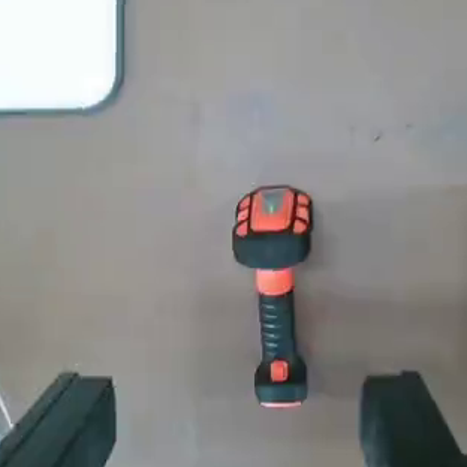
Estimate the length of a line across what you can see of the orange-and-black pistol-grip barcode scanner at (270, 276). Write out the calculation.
Actual size: about 20.3 cm
Edge pixels: (266, 406), (274, 186)
Size in the image = sqrt((274 - 266)^2 + (406 - 186)^2) = 220 px
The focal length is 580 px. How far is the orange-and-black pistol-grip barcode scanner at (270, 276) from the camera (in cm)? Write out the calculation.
Depth = focal length * actual size / size in the image = 580 * 20.3 / 220 = 53.5 cm
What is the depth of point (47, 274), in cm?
60.2
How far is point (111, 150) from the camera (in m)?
0.593
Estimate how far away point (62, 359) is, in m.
0.603
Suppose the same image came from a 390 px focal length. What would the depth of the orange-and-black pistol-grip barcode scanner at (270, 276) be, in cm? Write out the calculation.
Depth = focal length * actual size / size in the image = 390 * 20.3 / 220 = 36.0 cm
